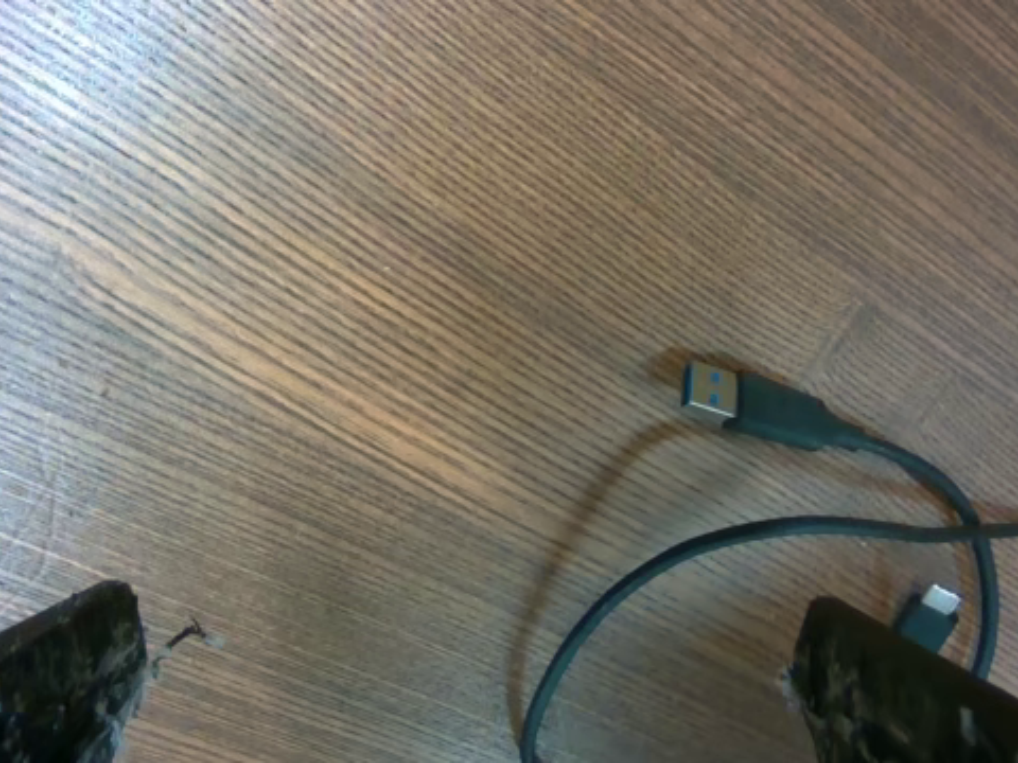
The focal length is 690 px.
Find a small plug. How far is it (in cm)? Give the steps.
Location: (936, 615)
Edges: (906, 603), (956, 627)
Apparent size = sqrt((956 - 906)**2 + (627 - 603)**2) = 55 px
Physical size ~ 1.7 cm
Distance = focal length * physical size / apparent size = 690 * 1.7 / 55 = 21.3 cm
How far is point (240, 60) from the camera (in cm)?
13.9
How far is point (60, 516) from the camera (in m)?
0.156
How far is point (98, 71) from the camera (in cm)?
13.5
